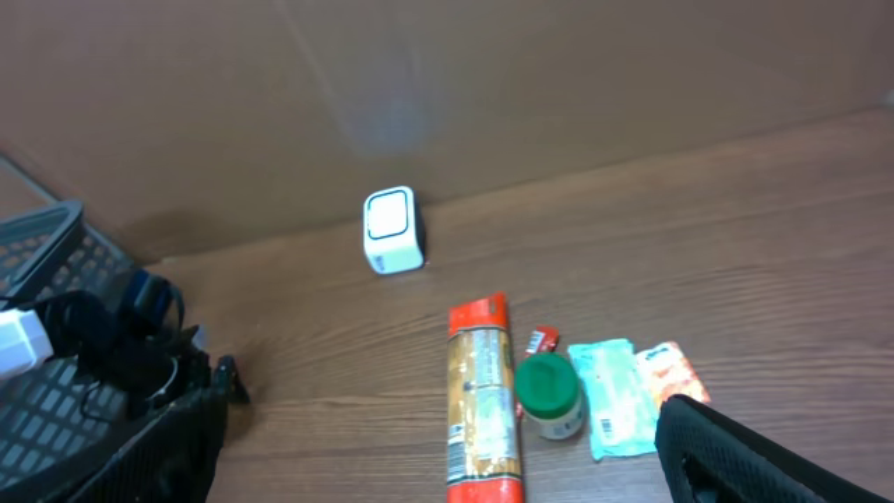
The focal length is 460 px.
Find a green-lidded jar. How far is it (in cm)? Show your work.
Pixel: (548, 383)
Opposite edges: (532, 357), (571, 434)
Size in the image = sqrt((571 - 532)^2 + (434 - 357)^2) = 86 px
True size ≈ 9.1 cm
Depth = focal length * true size / size in the image = 460 * 9.1 / 86 = 48.7 cm
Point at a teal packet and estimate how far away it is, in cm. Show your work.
Pixel: (604, 361)
Opposite edges: (603, 341), (630, 456)
Size in the image = sqrt((630 - 603)^2 + (456 - 341)^2) = 118 px
True size ≈ 12.5 cm
Depth = focal length * true size / size in the image = 460 * 12.5 / 118 = 48.7 cm
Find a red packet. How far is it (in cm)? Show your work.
Pixel: (665, 368)
Opposite edges: (649, 389), (692, 368)
Size in the image = sqrt((692 - 649)^2 + (389 - 368)^2) = 48 px
True size ≈ 5.1 cm
Depth = focal length * true size / size in the image = 460 * 5.1 / 48 = 48.9 cm
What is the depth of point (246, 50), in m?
0.666
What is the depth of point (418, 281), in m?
0.737
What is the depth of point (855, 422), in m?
0.427
